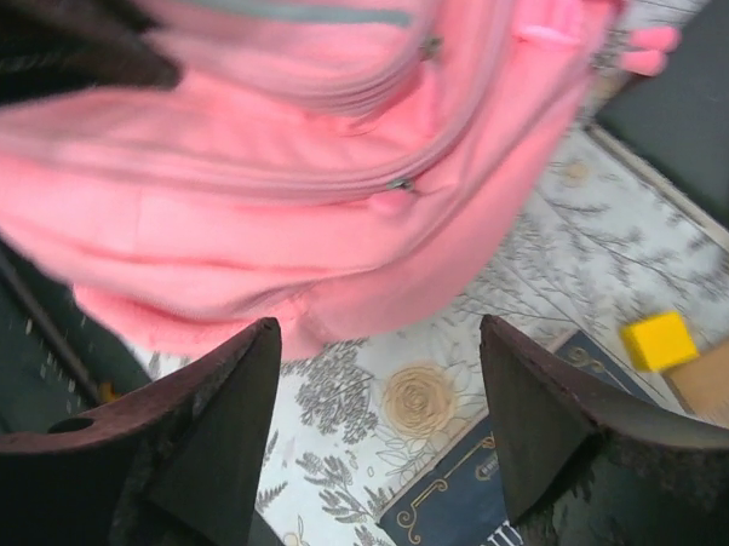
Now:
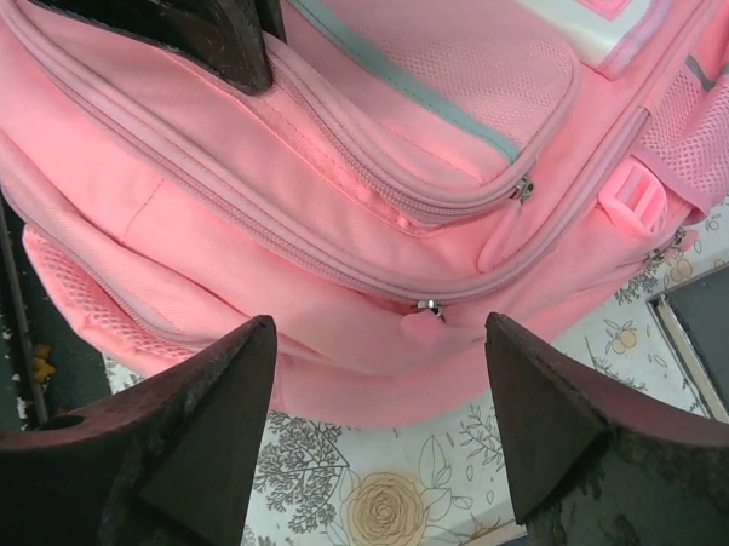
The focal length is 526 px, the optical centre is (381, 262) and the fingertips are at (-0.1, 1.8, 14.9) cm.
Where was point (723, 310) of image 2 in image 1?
[654, 106]
